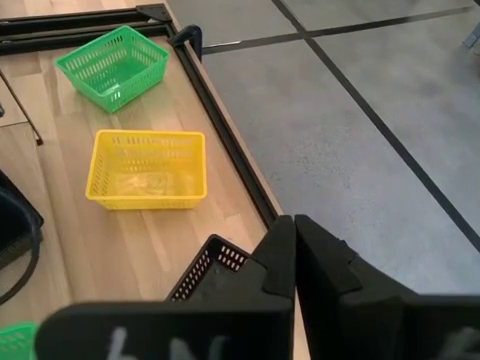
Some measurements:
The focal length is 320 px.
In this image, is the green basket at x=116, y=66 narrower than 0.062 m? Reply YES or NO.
NO.

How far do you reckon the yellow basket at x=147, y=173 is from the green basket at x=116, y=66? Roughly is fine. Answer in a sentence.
The green basket at x=116, y=66 lies at a distance from the yellow basket at x=147, y=173 of about 0.25 m.

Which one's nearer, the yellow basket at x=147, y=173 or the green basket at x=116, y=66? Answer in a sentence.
Of the yellow basket at x=147, y=173 and the green basket at x=116, y=66, the camera is closer to the yellow basket.

